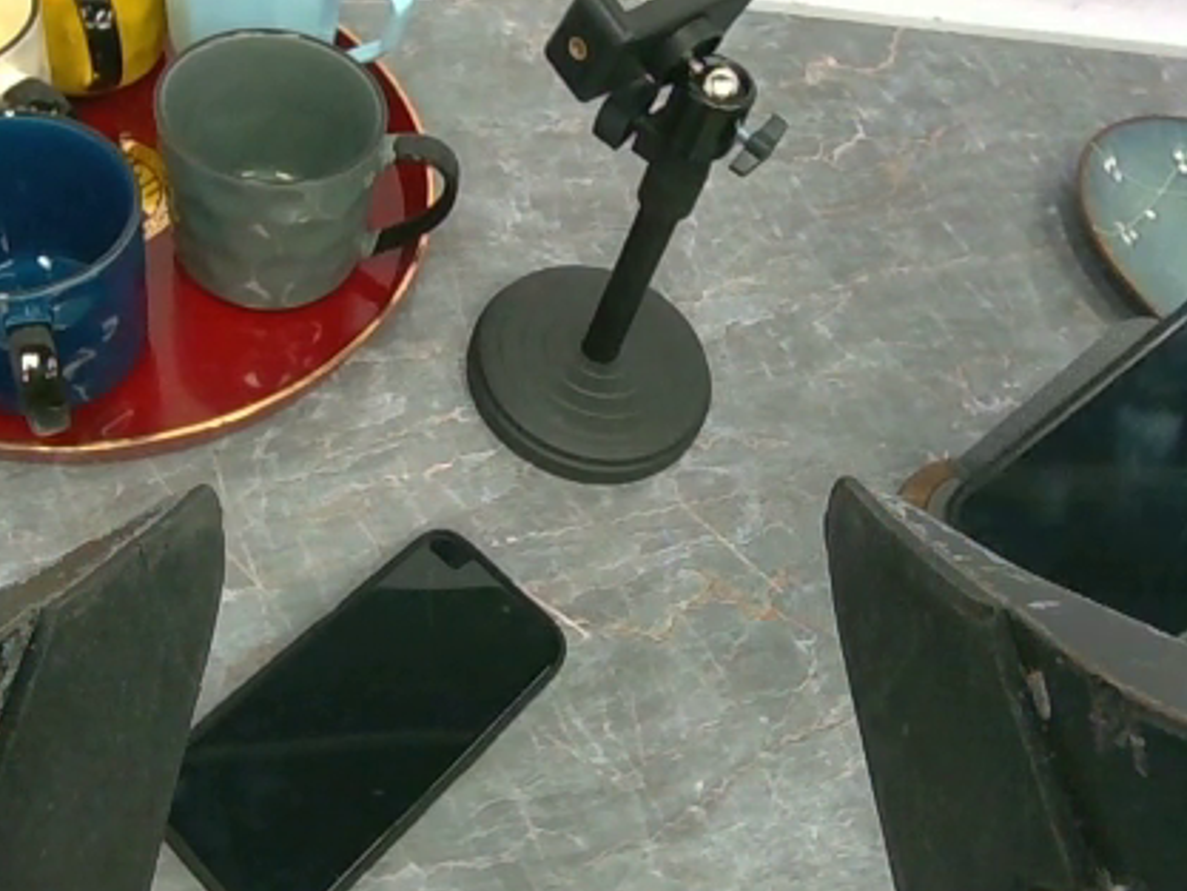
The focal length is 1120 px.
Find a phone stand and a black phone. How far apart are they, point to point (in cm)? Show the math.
Phone stand: pixel (587, 371), depth ≈ 49.0 cm
Black phone: pixel (314, 767), depth ≈ 38.1 cm
Difference across the image ≈ 16.8 cm
Depth difference = 49.0 - 38.1 = 10.9 cm
Total distance = √(difference across the image² + depth difference²) = √(16.8² + 10.9²) = 20.0 cm
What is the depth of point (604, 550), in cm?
46.3
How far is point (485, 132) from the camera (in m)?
0.59
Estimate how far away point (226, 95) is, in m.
0.47
